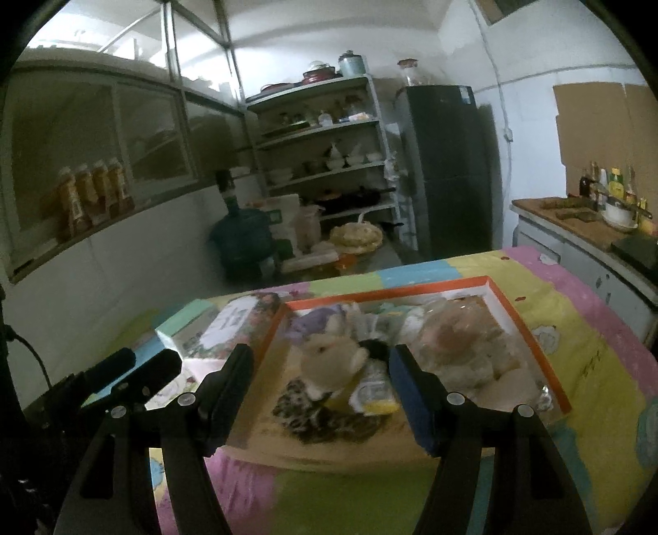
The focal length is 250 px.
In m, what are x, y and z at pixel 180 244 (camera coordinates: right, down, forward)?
(-0.527, -0.133, 0.819)

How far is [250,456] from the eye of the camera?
165 mm

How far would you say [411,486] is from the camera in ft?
0.439

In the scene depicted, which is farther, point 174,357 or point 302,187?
point 302,187

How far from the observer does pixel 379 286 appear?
1.345 feet

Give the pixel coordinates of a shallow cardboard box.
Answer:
[547, 370]

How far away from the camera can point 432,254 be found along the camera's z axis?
1.876 meters

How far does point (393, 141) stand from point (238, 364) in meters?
2.301

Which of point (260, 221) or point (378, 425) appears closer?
point (378, 425)

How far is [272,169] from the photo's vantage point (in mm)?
1988

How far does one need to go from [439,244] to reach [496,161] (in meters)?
0.899

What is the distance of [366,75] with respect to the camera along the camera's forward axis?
141.1 cm

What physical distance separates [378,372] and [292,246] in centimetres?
124.2

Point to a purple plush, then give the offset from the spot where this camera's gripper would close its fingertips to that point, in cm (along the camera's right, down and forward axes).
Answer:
(312,321), offset (-1.2, 0.3, 11.5)

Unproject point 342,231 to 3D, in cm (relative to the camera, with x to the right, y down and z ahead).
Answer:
(9.8, -25.9, 131.7)

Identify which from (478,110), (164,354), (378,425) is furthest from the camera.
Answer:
(478,110)

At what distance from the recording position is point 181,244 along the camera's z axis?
83.3 centimetres

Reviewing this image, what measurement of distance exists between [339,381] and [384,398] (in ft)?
0.139

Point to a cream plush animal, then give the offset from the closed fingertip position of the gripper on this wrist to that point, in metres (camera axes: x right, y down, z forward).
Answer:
(326,356), offset (0.001, 0.024, 0.069)

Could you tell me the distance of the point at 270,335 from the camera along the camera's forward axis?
31.3cm
